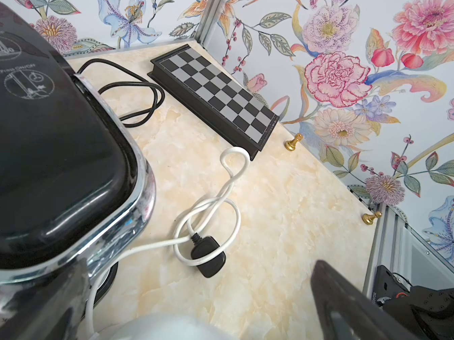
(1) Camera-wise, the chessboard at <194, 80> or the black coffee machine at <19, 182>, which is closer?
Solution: black coffee machine
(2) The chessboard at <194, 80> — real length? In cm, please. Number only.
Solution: 31
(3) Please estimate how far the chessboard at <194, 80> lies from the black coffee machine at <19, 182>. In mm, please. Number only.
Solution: 481
